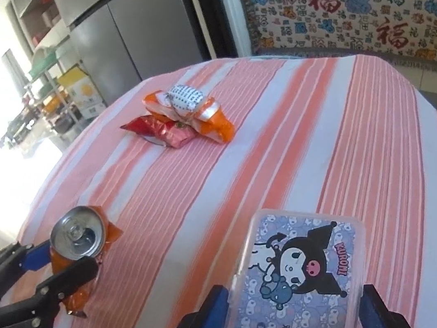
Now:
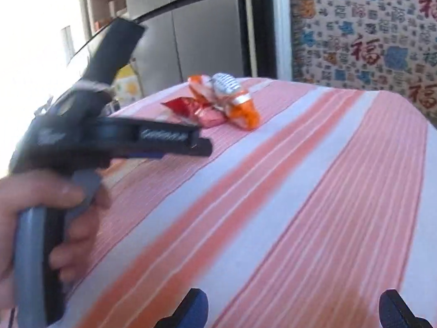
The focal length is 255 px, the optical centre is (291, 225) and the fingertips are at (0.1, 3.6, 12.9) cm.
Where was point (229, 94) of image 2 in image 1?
[193, 109]
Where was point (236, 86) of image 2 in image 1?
[199, 98]
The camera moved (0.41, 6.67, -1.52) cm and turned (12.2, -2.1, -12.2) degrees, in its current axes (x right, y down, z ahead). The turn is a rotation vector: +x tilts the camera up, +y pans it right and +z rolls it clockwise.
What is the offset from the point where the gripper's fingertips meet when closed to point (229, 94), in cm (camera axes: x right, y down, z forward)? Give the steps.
Match in image 1: (193, 109)
Lens distortion: large, but it has little effect on this depth
With the camera's turn undone = (193, 109) rotated by (-12.2, 2.1, 12.2) degrees = (229, 155)
Disparity in y = 155 - 94 = 61 px
Pixels from centre = 155 - 225 = -70 px
Depth = (focal length × move down - pixels from centre × move ahead) / disparity = (255 × 6.67 - (-70) × (-1.52)) / 61 = (1700.85 - 106.4) / 61 = 1594.45 / 61 = 26.1 cm
Right of the camera ≈ -7.2 cm
Down from the camera ≈ -15.2 cm
From the fingertips = (right, down, depth) - fingertips = (-7.2, -15.2, 26.1) - (0.1, 3.6, 12.9) = (-7.3, -18.8, 13.2) cm
Between the fingers? no
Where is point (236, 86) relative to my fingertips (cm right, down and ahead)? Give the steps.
Match in image 1: (199, 98)
Lens distortion: large, but it has little effect on this depth
With the camera's turn undone = (199, 98) rotated by (-12.2, 2.1, 12.2) degrees = (237, 147)
Disparity in y = 147 - 86 = 61 px
Pixels from centre = 147 - 225 = -78 px
Depth = (focal length × move down - pixels from centre × move ahead) / disparity = (255 × 6.67 - (-78) × (-1.52)) / 61 = (1700.85 - 118.56) / 61 = 1582.29 / 61 = 25.9 cm
Right of the camera ≈ -6.3 cm
Down from the camera ≈ -16.1 cm
From the fingertips = (right, down, depth) - fingertips = (-6.3, -16.1, 25.9) - (0.1, 3.6, 12.9) = (-6.4, -19.7, 13.0) cm
Between the fingers? no
